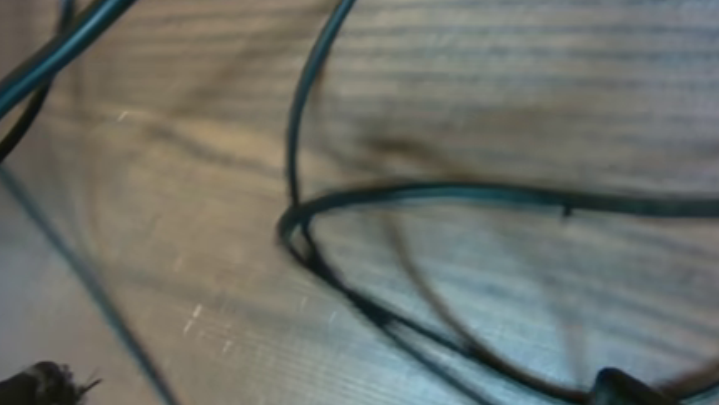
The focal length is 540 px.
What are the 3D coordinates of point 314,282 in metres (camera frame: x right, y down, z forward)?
(-0.017, 0.031, 0.209)

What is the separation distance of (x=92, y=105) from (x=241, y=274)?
0.311 ft

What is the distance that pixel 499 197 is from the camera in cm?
17.4

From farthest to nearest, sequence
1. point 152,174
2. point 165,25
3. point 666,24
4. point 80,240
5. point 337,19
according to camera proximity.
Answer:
point 80,240 → point 152,174 → point 165,25 → point 337,19 → point 666,24

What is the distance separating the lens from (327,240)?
0.660 ft

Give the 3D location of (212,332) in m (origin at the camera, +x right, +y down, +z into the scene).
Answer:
(-0.064, 0.057, 0.235)

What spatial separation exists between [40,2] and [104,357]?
16.8 cm

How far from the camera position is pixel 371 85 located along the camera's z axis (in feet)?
0.585

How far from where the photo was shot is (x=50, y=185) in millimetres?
244

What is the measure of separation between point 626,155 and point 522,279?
0.164ft

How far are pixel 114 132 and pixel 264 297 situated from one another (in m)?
0.094

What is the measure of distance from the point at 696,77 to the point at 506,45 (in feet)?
0.165

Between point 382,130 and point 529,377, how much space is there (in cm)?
9.9

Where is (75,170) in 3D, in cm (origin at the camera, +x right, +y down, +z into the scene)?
(-12.7, -1.4, 23.6)

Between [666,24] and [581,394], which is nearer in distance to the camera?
[666,24]

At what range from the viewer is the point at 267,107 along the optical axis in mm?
194

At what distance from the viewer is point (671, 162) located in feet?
0.508

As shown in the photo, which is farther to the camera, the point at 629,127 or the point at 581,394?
the point at 581,394

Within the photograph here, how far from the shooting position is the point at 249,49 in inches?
7.48

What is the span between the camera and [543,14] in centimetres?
15.5

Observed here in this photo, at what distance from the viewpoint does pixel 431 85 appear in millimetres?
172

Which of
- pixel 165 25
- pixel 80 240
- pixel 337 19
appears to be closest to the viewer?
pixel 337 19

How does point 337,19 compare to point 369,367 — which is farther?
point 369,367
